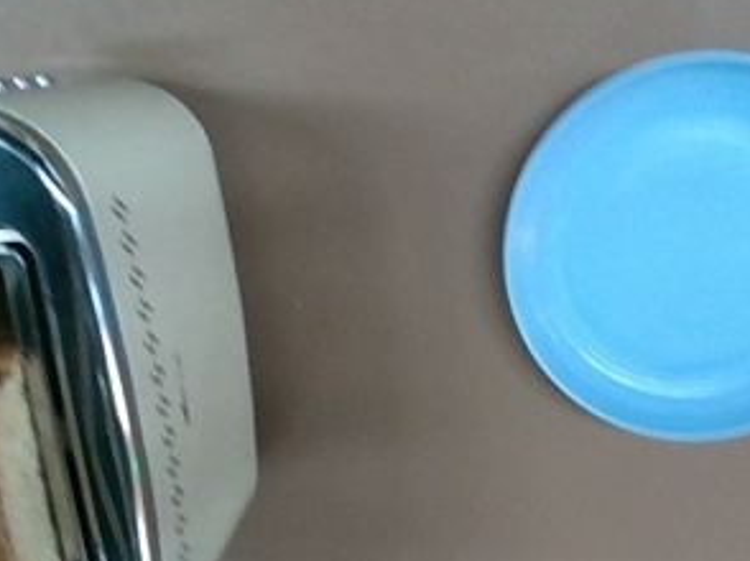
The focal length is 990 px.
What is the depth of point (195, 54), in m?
0.494
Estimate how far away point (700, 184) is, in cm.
50.4
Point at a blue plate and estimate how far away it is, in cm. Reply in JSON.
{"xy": [705, 225], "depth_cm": 51.1}
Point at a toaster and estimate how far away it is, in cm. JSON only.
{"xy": [36, 212], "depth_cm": 33.6}
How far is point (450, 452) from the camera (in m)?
0.558
